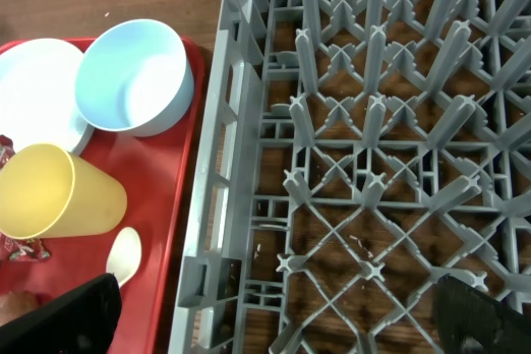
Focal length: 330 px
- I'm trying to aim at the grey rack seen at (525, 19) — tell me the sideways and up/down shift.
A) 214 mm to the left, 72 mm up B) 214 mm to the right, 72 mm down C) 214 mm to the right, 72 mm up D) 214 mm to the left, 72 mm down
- C)
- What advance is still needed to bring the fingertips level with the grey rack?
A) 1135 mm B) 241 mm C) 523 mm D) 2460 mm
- B)
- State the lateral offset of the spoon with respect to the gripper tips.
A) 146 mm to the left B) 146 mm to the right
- A)
